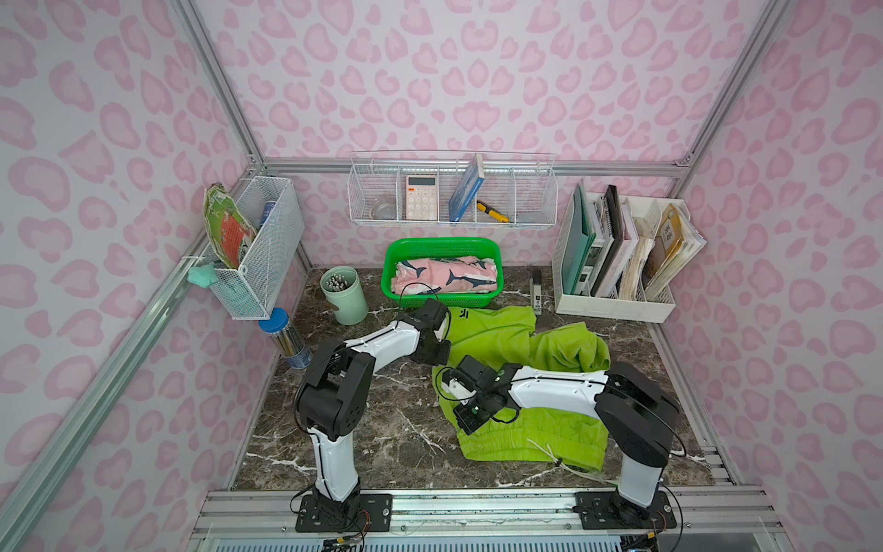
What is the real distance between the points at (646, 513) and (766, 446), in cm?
38.2
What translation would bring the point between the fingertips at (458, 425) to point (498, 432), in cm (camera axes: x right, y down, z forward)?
9.8, 1.0, -1.7
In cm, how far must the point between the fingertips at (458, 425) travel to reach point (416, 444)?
11.2
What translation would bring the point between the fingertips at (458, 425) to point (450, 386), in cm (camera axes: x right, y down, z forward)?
-1.9, -11.0, -3.9
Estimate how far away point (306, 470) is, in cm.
81.1
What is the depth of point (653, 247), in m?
1.011
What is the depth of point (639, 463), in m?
0.505
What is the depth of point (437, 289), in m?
1.020
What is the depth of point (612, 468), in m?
0.808
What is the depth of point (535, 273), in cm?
114.9
